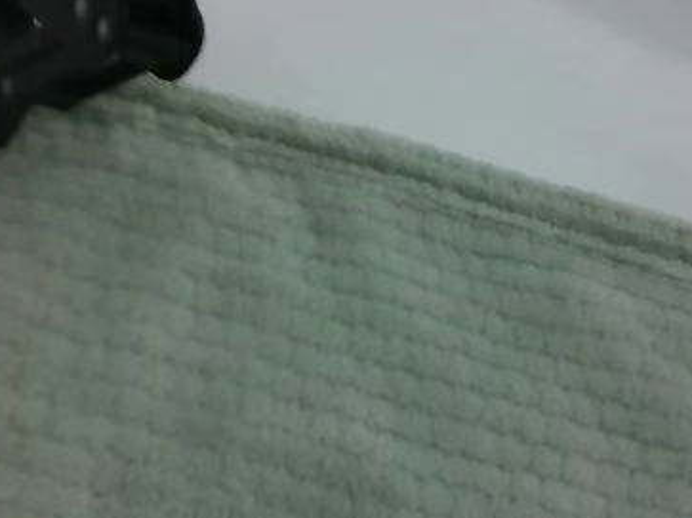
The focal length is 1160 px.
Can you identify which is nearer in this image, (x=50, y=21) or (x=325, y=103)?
(x=50, y=21)

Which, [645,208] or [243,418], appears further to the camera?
[645,208]

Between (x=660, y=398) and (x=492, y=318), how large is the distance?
0.155 ft

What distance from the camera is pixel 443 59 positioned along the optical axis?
37.7cm

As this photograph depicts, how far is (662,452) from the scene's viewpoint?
29.4 centimetres

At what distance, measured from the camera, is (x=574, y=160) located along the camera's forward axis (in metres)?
0.362

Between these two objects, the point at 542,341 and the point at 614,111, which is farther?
the point at 614,111

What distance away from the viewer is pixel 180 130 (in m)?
0.325

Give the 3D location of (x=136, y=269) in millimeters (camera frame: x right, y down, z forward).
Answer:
(-53, 3, 294)

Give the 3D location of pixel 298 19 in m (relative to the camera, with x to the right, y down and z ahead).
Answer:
(-0.015, -0.076, 0.374)

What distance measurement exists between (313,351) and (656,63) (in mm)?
179

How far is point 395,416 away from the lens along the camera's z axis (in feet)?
0.937

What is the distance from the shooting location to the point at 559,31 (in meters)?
0.399

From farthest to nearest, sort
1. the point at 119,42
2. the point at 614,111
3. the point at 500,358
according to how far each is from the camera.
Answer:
the point at 614,111 > the point at 500,358 > the point at 119,42

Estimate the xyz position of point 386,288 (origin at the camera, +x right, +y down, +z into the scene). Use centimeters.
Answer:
(1.1, 0.8, 30.6)

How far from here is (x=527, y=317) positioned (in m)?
0.311

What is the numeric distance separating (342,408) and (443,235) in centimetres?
6.5

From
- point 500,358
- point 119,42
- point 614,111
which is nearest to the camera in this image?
point 119,42

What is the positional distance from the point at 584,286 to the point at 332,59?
10.9cm

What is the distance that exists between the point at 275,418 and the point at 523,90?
154mm

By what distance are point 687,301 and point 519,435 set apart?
7.2cm

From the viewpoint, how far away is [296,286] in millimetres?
302

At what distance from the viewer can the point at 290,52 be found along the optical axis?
1.196 feet
